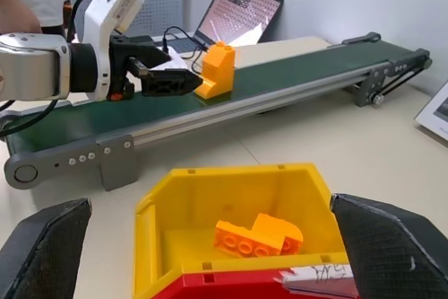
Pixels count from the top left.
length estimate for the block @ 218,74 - 0.07 m
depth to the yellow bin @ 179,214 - 0.37 m
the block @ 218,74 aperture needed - 0.05 m
